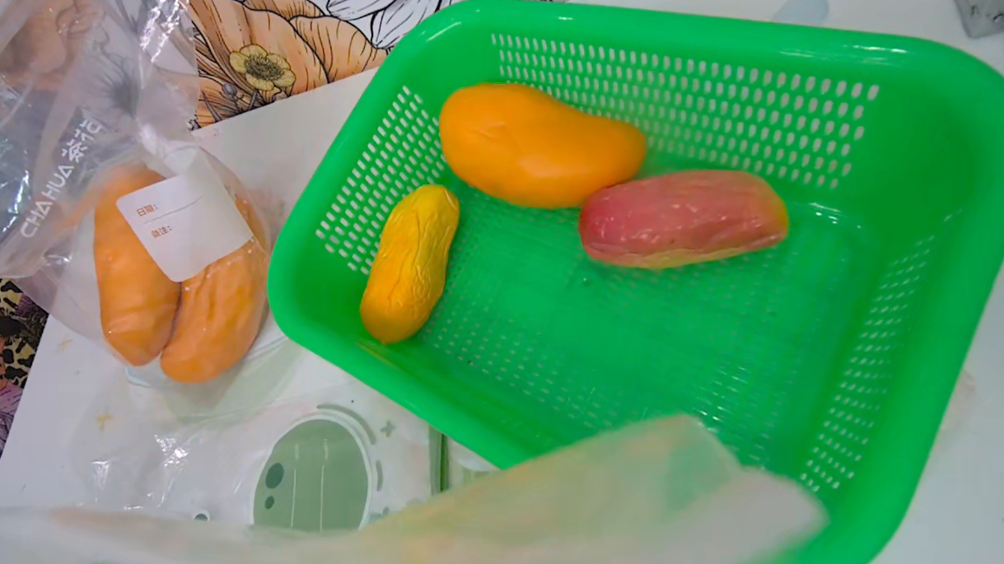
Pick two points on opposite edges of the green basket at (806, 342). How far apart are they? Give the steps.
Actual size: about 38.2 cm
Edge pixels: (387, 58), (951, 388)
Size in pixels = sqrt((951 - 387)^2 + (388 - 58)^2) = 653 px
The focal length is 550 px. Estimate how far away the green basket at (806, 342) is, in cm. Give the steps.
Distance from the camera = focal length * actual size / size in pixels = 550 * 38.2 / 653 = 32.2 cm
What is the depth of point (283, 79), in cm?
59.6
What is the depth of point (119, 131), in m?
0.36
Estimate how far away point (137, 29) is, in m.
0.38
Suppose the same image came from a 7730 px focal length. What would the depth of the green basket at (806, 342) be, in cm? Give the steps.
Distance from the camera = focal length * actual size / size in pixels = 7730 * 38.2 / 653 = 452.2 cm
